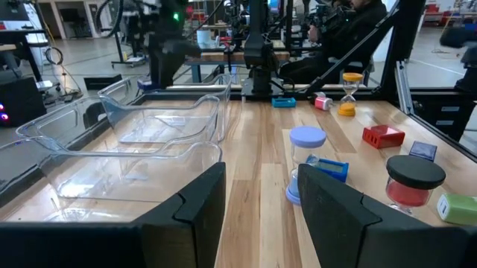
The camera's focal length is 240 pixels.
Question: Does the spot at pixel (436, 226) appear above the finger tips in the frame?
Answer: No.

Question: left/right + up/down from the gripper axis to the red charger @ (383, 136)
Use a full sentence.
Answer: The sideways and vertical offset from the gripper's axis to the red charger @ (383, 136) is 25.1 cm to the right and 9.5 cm down.

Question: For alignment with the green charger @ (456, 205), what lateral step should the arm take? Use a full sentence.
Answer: Seen from the wrist camera, the green charger @ (456, 205) is offset from the fingertips by 24.0 cm to the right.

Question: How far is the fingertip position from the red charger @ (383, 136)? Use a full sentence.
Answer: Measured at the fingertips, my distance to the red charger @ (383, 136) is 41.5 cm.

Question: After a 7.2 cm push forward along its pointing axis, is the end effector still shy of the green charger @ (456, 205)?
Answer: Yes.

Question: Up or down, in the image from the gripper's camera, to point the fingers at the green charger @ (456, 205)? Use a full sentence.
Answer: To line up on the green charger @ (456, 205), the camera view shows the gripper should go down.

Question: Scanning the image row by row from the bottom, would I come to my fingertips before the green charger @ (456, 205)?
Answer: No.

